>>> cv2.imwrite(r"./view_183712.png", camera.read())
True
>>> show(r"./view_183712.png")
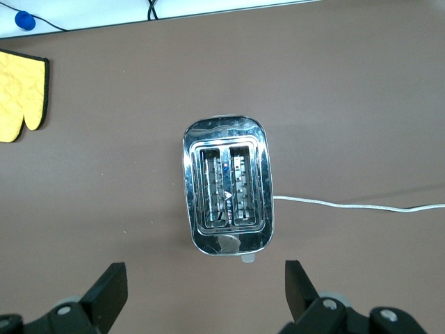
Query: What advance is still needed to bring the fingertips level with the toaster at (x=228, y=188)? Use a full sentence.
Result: Projected onto the approach axis, the distance from the fingertips to the toaster at (x=228, y=188) comes to 31.1 cm.
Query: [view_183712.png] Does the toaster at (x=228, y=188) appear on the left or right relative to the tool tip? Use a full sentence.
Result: The lateral correction needed for the toaster at (x=228, y=188) is to the right.
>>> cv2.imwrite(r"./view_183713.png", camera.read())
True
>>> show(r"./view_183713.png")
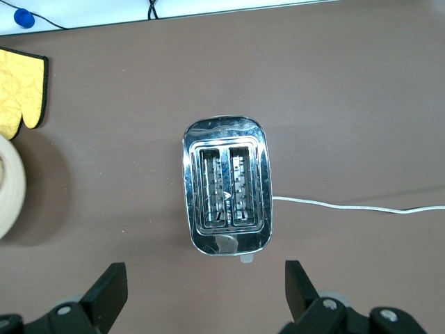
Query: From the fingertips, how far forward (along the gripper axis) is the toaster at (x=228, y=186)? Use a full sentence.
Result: In the pointing direction, the distance still to close between the jaws and the toaster at (x=228, y=186) is 31.2 cm.
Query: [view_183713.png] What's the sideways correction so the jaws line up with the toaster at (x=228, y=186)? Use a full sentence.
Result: To line the gripper up with the toaster at (x=228, y=186), it needs to move 2.1 cm to the right.
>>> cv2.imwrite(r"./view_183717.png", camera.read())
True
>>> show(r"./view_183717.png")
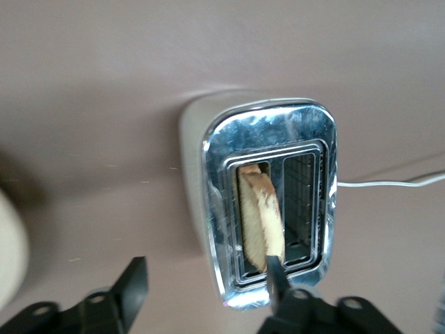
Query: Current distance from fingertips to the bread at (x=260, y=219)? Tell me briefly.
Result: Distance from the fingertips to the bread at (x=260, y=219): 11.2 cm.
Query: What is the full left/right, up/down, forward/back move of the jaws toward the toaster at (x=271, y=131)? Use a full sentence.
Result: To touch the toaster at (x=271, y=131), the robot must shift its gripper 5.8 cm to the right, 8.3 cm up and 10.7 cm forward.
